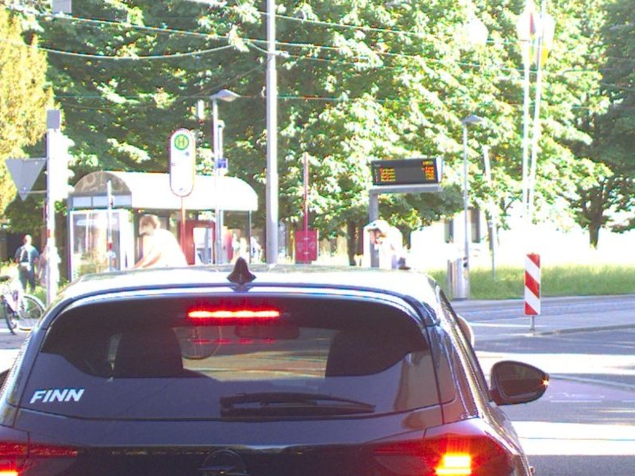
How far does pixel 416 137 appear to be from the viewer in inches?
3092

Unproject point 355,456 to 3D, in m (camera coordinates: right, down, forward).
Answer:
(0.10, 0.57, 7.28)

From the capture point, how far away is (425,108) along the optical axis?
79.7m

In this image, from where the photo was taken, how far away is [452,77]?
77987 millimetres

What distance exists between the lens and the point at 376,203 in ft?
251

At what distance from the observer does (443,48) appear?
7543 cm

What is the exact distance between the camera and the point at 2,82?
6329 cm

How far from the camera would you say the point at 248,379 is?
7678mm

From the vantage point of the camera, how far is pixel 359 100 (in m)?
77.2

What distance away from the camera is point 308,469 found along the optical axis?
724 cm
